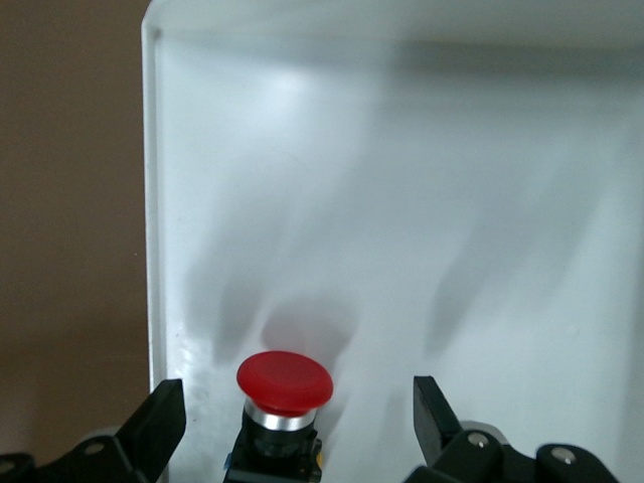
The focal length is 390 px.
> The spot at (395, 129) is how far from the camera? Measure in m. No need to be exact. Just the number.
0.22
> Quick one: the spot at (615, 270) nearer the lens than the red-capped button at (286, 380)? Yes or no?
no
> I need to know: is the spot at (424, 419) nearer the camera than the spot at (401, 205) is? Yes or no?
yes
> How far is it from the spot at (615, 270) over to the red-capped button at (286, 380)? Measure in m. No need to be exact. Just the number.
0.20
